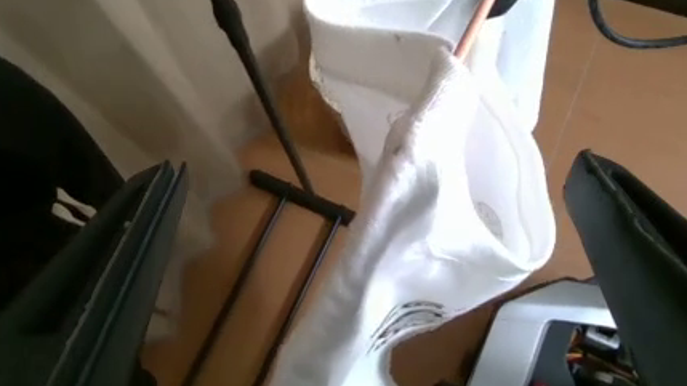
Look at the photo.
(1) What is the range offset of the surface at (x=245, y=258) behind the surface at (x=28, y=101), in metres? Roughly is fine.
Solution: about 0.9 meters
(2) Where along the depth axis is the surface at (x=562, y=324), counting from the camera, in metres? Roughly is fine.
Solution: about 1.0 meters
(3) For this image, determine the depth of the surface at (x=226, y=321). (in metres) Roughly is fine.
Solution: about 1.3 meters
(4) What is the depth value of the surface at (x=229, y=322), in metres? Roughly is fine.
Solution: about 1.3 meters
(5) The surface at (x=562, y=324) and the surface at (x=308, y=233): distance, in metres? Roughly is fine.
Solution: about 0.7 meters
(6) Estimate how far the surface at (x=28, y=101) lies from the surface at (x=226, y=321) in the physical scene. (in metres) Roughly is fine.
Solution: about 0.9 meters
(7) What's the range from the camera to the surface at (x=194, y=354), in metres? Roughly is fine.
Solution: about 1.3 meters
(8) Is the surface at (x=308, y=233) less than 0.9 meters away from where the picture was taken?
Solution: no
